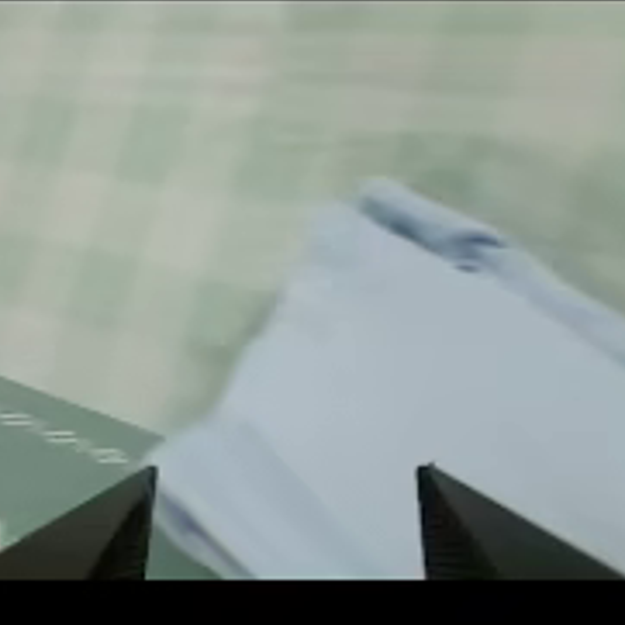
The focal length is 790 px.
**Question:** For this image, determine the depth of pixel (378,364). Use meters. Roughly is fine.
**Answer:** Approx. 0.32 meters

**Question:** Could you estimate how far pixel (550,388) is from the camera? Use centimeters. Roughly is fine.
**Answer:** Approx. 29 centimeters

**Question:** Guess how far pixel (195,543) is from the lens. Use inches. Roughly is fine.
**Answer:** Approx. 13 inches

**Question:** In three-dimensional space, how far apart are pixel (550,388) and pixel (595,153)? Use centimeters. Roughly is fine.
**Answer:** Approx. 9 centimeters

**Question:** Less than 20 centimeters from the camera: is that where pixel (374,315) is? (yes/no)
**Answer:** No

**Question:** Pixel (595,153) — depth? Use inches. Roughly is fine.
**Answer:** Approx. 12 inches

